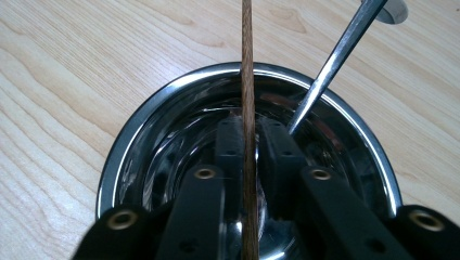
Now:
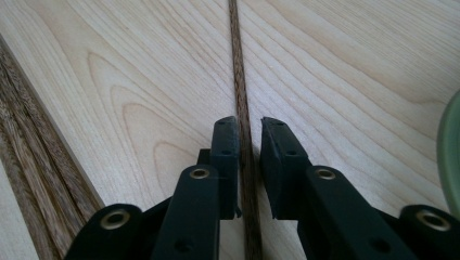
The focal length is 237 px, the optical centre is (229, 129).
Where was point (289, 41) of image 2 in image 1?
[33, 102]
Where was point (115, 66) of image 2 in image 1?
out of view
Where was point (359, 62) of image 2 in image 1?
[96, 114]
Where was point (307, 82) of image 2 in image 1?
[43, 143]
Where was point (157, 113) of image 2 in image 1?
out of view
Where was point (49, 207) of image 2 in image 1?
out of view
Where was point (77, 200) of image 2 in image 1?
out of view
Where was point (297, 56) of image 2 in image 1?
[38, 117]
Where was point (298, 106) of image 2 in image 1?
[29, 168]
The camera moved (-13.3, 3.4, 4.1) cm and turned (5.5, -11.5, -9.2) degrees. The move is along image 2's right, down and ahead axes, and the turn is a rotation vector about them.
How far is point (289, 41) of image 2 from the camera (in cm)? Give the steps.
In image 1: (33, 102)
Lens distortion: small
Without the rotation = (33, 102) rotated by (-5.5, 11.5, 9.2) degrees = (108, 103)
Shift in x = 108 - 289 = -181 px
Pixels from centre = 108 - 229 = -121 px
Depth = (focal length × move right - pixels from centre × move ahead) / shift = (237 × (-13.3) - (-121) × 4.1) / (-181) = (-3152.1 - (-496.1)) / (-181) = -2656 / (-181) = 14.7 cm
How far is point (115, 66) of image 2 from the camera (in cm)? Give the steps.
In image 1: out of view, so can't triangulate
Estimated depth ≈ 13.7 cm
